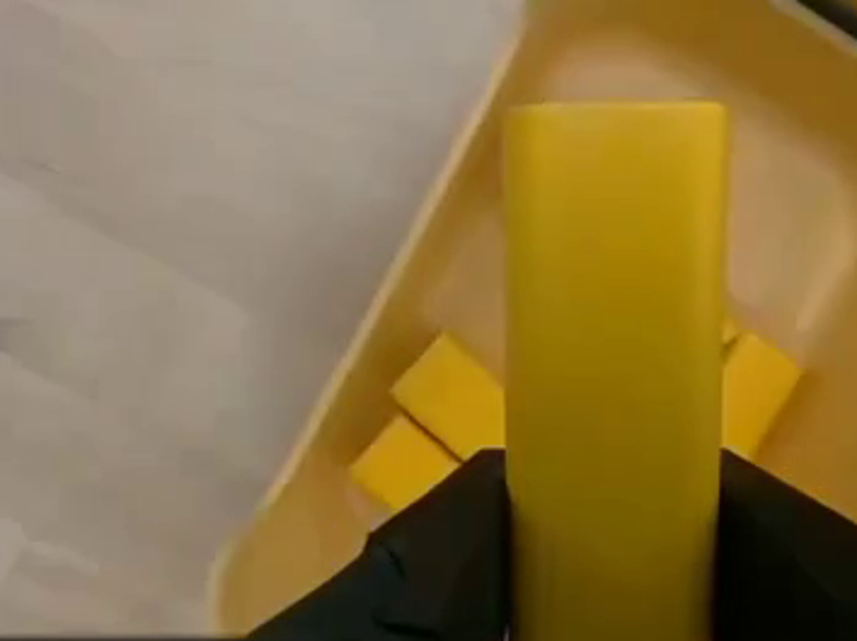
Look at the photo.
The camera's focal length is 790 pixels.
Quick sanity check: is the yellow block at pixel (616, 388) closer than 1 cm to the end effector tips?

No

